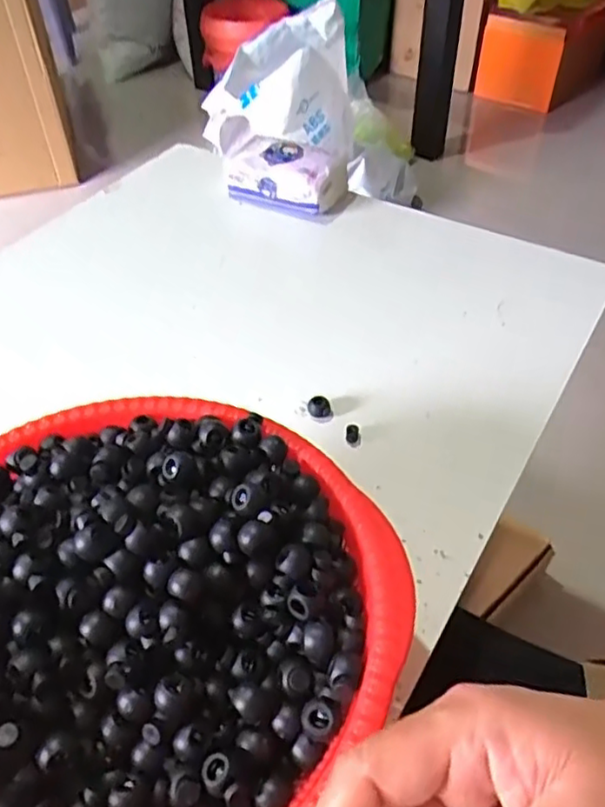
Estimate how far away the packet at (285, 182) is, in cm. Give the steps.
Edges: (226, 160), (346, 193)
Real size ≈ 12.7 cm
Size in pixels = √((346 - 226)² + (193 - 160)²) = 124 px
Focal length ≈ 640 px
Distance = focal length · real size / size in pixels = 640 · 12.7 / 124 = 65.5 cm
